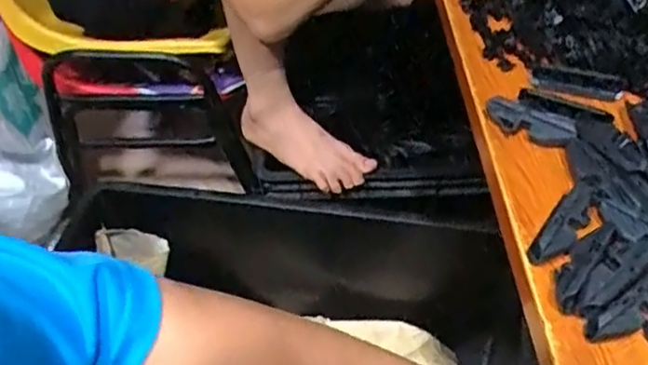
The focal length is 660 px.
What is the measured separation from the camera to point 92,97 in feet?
3.48

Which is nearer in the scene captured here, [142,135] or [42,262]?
[42,262]

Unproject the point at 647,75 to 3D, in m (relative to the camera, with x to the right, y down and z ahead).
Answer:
(0.275, -0.091, 0.563)

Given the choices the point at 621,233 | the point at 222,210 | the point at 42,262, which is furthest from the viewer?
the point at 222,210

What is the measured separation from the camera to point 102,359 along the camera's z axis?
280 mm

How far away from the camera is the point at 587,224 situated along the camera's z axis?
0.46 metres

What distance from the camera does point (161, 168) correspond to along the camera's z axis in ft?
4.40

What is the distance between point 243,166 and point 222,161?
0.04 meters

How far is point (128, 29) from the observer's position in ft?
3.89

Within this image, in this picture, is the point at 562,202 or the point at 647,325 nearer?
the point at 647,325

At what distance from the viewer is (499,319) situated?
1.10 metres

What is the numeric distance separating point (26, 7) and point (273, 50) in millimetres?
437

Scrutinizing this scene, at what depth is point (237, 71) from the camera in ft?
3.52

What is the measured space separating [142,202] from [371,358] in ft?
2.16

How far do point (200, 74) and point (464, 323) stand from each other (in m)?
0.59

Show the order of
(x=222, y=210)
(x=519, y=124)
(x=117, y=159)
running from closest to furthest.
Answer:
(x=519, y=124) < (x=222, y=210) < (x=117, y=159)

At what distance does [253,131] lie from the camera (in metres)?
0.96

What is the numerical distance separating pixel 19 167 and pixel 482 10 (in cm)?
79.8

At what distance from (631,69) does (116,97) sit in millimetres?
776

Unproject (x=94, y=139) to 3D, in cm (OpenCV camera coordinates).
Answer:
(-39.9, -7.5, 115.3)

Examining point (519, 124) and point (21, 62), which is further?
point (21, 62)

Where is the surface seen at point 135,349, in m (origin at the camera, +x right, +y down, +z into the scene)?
(-0.083, 0.074, 0.293)

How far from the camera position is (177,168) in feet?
4.41
